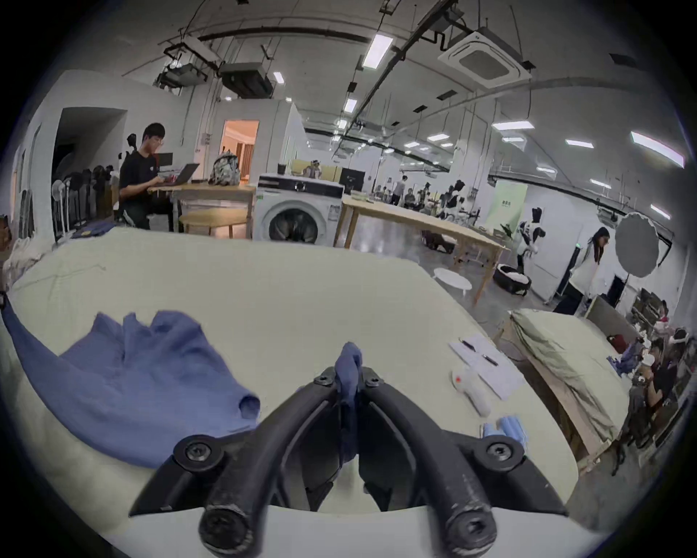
Question: Distance of the spot at pixel (316,279) from the lens? [m]
Answer: ~0.65 m.

Question: Report the depth value at the spot at pixel (397,138). [m]
Answer: ~6.87 m.

Question: What distance separates the spot at pixel (512,309) from the camera? [m]
Answer: ~2.26 m.

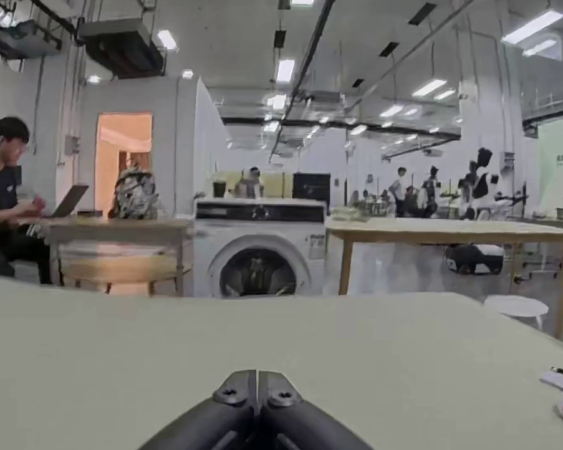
Question: Distance of the spot at pixel (68,41) from the lens? [m]
Answer: ~5.12 m.

Question: Report the depth value at the spot at pixel (36,77). [m]
Answer: ~5.06 m.

Question: What distance separates the spot at pixel (481,134) from the camera? [m]
Answer: ~5.79 m.

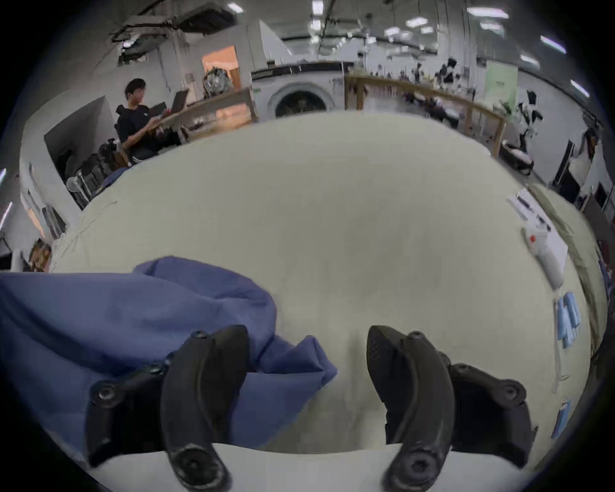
Question: Distance of the spot at pixel (437,270) from the lens? [m]
Answer: ~0.16 m.

Question: Report the depth value at the spot at pixel (216,147). [m]
Answer: ~0.48 m.

Question: What distance separates the spot at pixel (351,370) from the camera? [m]
Answer: ~0.12 m.

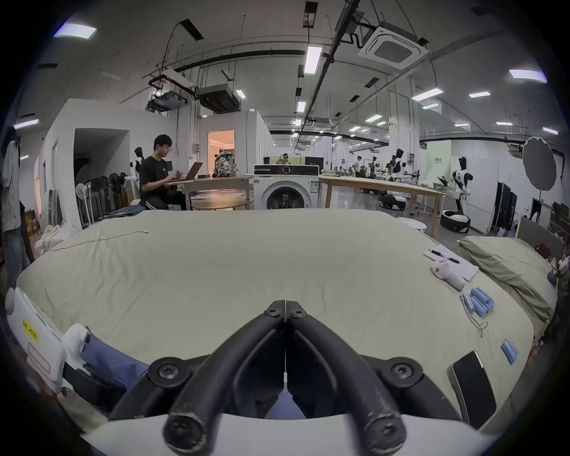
Question: Distance of the spot at pixel (194,103) from the lens? [m]
Answer: ~4.55 m.

Question: Report the depth value at the spot at pixel (158,297). [m]
Answer: ~0.29 m.

Question: What distance separates the spot at pixel (376,317) from the camera? [m]
Answer: ~0.26 m.

